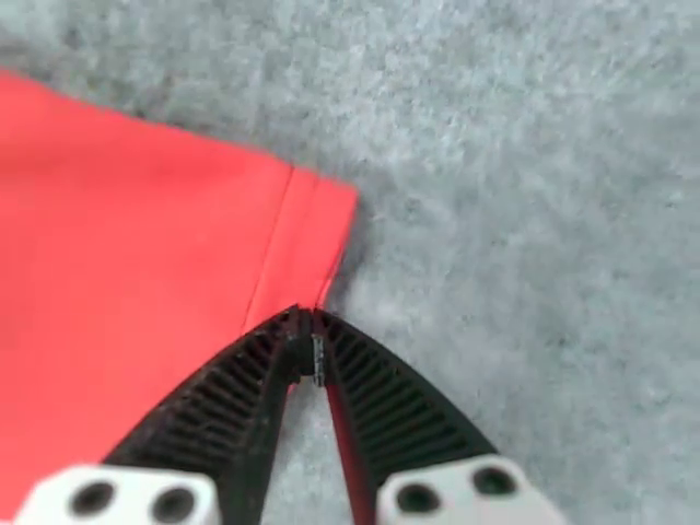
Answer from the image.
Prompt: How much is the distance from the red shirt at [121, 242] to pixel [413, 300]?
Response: 8.7 centimetres

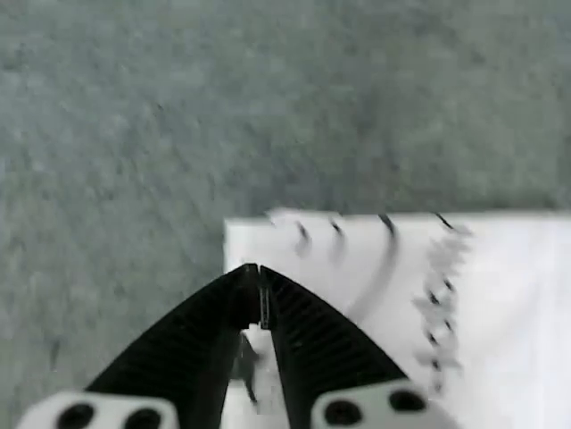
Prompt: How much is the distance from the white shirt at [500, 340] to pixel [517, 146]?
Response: 9.8 centimetres

